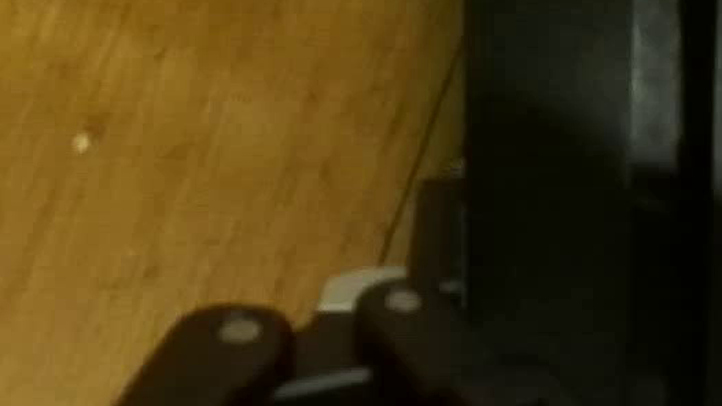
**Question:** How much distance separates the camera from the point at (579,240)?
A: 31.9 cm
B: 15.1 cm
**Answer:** B

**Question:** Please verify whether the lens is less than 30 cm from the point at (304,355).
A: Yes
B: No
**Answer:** A

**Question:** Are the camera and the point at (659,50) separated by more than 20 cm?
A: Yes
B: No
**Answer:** B

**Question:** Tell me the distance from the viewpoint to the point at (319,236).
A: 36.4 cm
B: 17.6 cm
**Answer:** B

